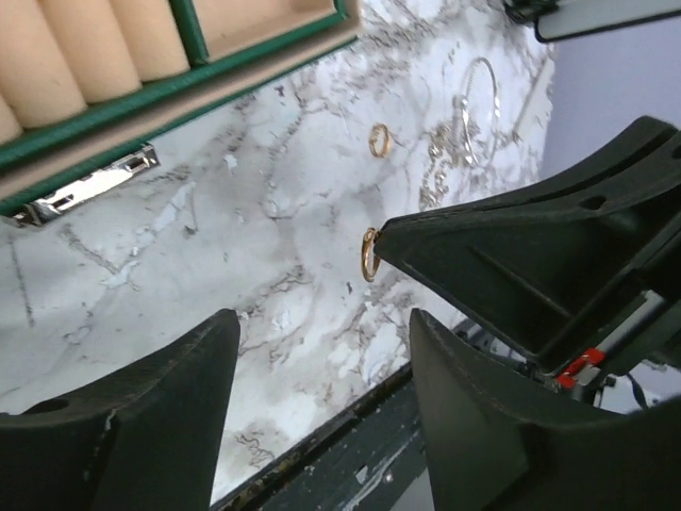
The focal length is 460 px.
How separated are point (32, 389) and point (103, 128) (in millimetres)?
104

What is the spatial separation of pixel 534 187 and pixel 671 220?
0.050 meters

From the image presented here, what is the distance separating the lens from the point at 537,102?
617 millimetres

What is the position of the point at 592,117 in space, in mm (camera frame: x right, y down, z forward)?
(380, -208, 687)

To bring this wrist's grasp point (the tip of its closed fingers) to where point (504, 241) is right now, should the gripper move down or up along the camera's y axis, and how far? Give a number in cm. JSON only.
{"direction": "up", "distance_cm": 2.6}

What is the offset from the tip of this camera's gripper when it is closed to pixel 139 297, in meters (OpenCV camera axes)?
(-0.074, -0.004, 0.035)

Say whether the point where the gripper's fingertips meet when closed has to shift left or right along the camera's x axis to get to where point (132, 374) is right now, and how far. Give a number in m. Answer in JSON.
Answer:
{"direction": "left", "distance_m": 0.035}

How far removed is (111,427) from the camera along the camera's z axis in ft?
0.212

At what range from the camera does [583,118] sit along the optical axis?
0.693 metres

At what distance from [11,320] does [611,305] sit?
0.676ft

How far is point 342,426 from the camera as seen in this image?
13.33 inches

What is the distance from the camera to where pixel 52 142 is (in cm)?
9.6

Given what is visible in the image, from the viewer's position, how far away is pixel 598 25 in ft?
1.374

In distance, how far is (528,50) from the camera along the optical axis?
0.549 meters

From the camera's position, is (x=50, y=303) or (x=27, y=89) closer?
(x=27, y=89)

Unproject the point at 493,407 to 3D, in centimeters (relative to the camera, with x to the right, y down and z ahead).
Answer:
(2.4, 2.3, 7.1)

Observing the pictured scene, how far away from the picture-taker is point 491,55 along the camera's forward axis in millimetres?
452

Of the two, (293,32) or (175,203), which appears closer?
(293,32)

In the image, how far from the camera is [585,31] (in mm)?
434

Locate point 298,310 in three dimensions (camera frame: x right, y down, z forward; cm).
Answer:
(-2.4, 3.2, 27.0)

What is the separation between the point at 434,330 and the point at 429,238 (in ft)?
0.213

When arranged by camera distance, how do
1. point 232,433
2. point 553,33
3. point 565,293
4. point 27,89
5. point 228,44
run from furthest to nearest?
point 553,33 > point 232,433 > point 565,293 > point 228,44 > point 27,89

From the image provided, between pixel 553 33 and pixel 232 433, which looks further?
pixel 553 33

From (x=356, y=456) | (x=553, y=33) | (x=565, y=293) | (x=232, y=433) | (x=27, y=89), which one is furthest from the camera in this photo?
(x=553, y=33)

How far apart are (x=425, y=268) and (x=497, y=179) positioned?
1.293 ft

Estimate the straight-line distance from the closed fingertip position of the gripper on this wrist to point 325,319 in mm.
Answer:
146

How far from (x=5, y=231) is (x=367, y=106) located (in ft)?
0.692
